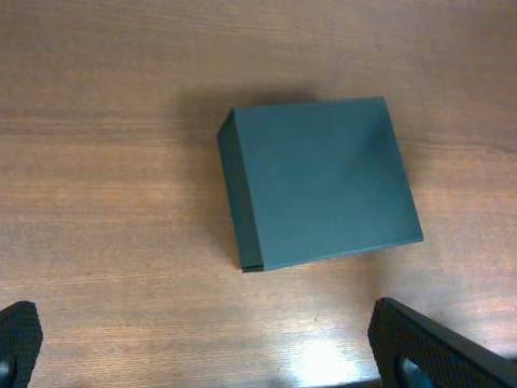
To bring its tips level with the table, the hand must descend 333 mm.
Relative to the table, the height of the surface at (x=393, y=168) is 84 mm.
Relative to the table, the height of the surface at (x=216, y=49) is 0 mm.
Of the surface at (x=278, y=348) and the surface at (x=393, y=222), the surface at (x=393, y=222) is higher.
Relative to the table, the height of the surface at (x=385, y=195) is 84 mm.
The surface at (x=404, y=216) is 84 mm above the table.
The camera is 432 mm above the table.
